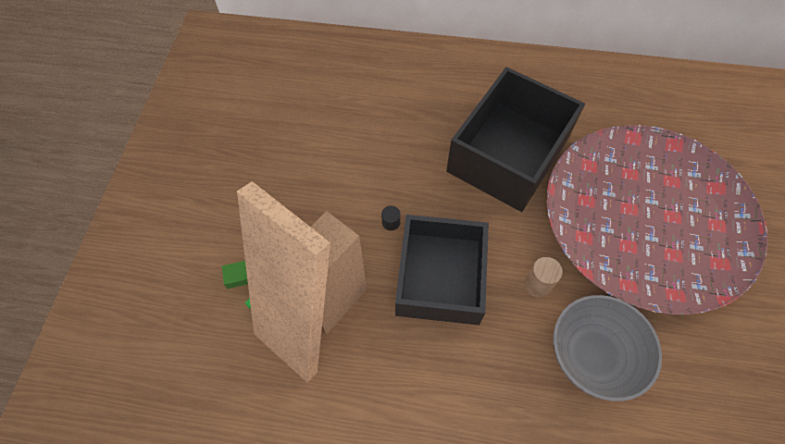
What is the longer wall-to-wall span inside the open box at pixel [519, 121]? ~0.132 m
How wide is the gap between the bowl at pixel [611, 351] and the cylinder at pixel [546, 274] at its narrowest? ~0.027 m
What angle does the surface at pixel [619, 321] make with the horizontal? ~50 deg
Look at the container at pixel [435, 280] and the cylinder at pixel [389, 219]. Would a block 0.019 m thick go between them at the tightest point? no
